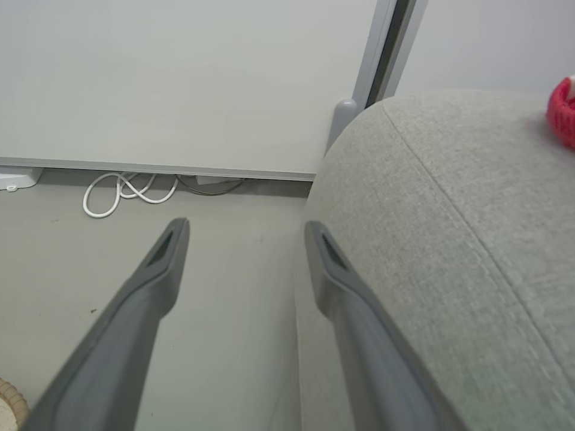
Checking: how far is the plain white wall panel at (108, 77) from my camera right now, in cm? Tell me briefly. About 46.5 cm from the camera.
Estimate the distance that separates pixel (133, 138) and the grey sofa at (468, 239). Measure in cm. Tell me briefly. Close to 58.1 cm.
From this vantage point, how far off is the grey sofa at (468, 239), in cm? Tell me briefly. The grey sofa at (468, 239) sits about 13.6 cm away.
Determine whether pixel (8, 368) is positioned at a distance of less than 20 cm from the camera. No.
Can you tell how far pixel (153, 413) is from the camera, in cm? Tell me briefly. Around 33.2 cm.
How much distance separates the camera from pixel (81, 194), in cm? Tell me briefly. The depth is 59.8 cm.
